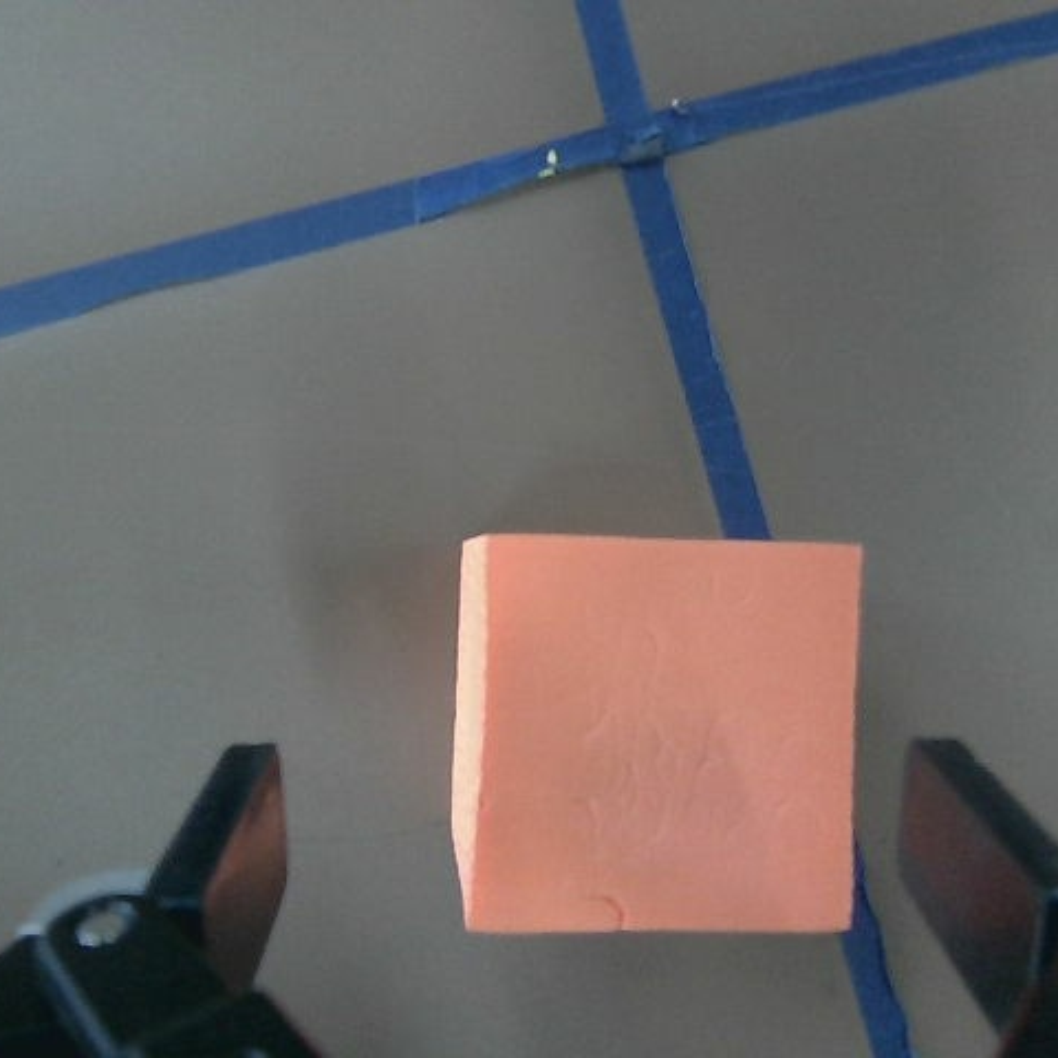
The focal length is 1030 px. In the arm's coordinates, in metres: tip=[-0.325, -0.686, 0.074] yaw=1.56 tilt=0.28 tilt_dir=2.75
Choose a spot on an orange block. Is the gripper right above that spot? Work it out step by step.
Orange block: at (657, 741)
Where the gripper would land: (589, 774)
Error right in the picture: about 0.011 m
Error up in the picture: about 0.005 m
Picture right, in the arm's axes = (cos(yaw), sin(yaw)) = (cos(1.56), sin(1.56)) = (0.011, 1.000)
Picture up, in the arm's axes = (-sin(yaw), cos(yaw)) = (-1.000, 0.011)
Move = error right * picture right + error up * picture up = 0.011 * (0.011, 1.000) + 0.005 * (-1.000, 0.011) = (-0.005, 0.011) m
New position = tip + move = (-0.325, -0.686) + (-0.005, 0.011) = (-0.330, -0.675) m
Distance to move = sqrt((-0.005)^2 + 0.011^2) = 0.012 m
Lined up (within 0.02 m)? 0.012 < 0.02, so yes
